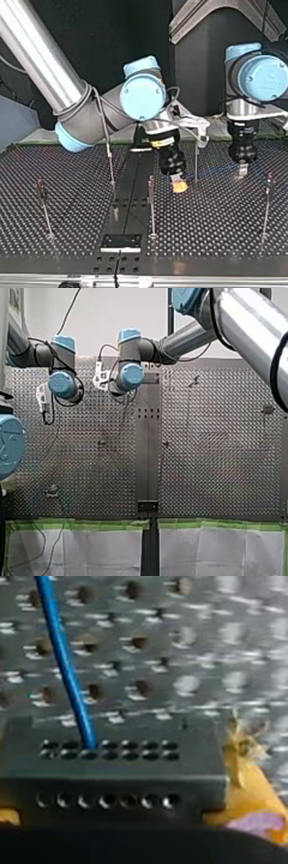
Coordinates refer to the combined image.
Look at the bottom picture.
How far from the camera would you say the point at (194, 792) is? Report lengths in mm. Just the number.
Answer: 120
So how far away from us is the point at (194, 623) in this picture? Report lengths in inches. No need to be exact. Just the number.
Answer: 11
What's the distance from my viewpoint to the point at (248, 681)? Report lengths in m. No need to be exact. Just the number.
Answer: 0.28
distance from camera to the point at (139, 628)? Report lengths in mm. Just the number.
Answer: 266
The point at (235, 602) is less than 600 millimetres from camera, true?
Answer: Yes.
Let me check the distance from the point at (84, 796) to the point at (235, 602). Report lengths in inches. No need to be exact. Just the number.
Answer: 7
